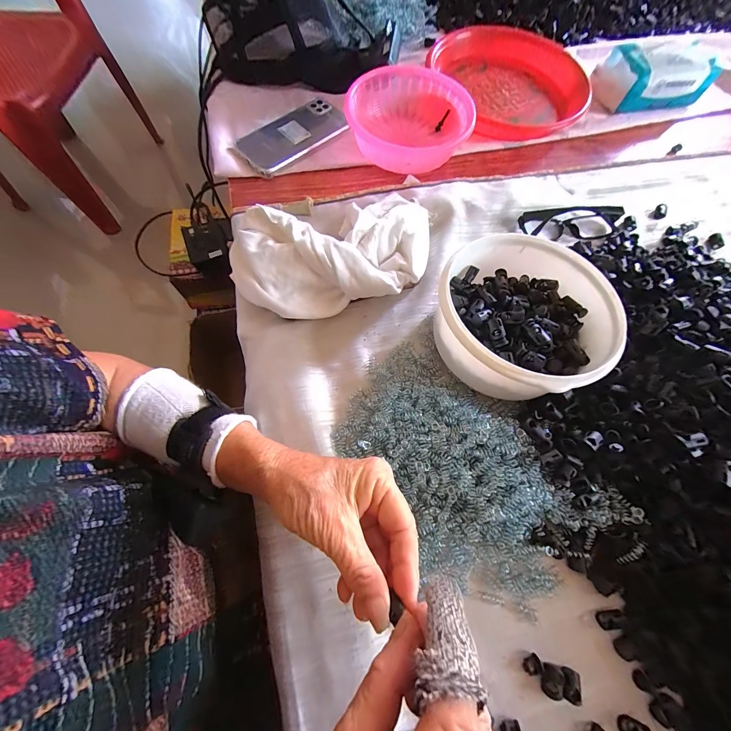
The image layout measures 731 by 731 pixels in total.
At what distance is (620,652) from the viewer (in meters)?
0.252

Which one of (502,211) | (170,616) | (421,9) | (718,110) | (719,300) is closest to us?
(170,616)

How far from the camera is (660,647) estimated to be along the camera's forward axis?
0.244 metres

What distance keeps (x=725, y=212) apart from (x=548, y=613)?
0.586m

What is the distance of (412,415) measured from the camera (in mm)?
295

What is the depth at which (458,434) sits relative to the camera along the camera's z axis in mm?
283

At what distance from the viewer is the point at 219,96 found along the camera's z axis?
24.08 inches

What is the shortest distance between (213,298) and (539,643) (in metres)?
0.834

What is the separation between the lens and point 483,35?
1.941ft

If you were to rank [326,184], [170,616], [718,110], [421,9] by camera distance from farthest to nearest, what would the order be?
[421,9], [718,110], [326,184], [170,616]

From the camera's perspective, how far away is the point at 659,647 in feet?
0.800

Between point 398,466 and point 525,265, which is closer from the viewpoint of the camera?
point 398,466

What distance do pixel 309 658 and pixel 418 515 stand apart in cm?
13.6

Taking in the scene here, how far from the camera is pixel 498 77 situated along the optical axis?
21.48 inches

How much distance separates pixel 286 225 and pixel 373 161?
0.206 metres

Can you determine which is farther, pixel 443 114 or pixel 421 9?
pixel 421 9

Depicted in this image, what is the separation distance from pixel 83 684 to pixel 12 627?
5.3 centimetres

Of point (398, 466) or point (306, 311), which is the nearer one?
point (398, 466)

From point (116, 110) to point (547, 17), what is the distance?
963mm

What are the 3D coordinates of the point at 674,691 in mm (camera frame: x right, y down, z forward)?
(241, 254, 241)

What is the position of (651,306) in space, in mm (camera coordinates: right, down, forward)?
(282, -58, 304)

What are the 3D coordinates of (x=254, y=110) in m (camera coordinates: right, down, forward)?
(-0.215, -0.497, 0.601)

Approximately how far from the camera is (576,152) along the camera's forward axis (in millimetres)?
487
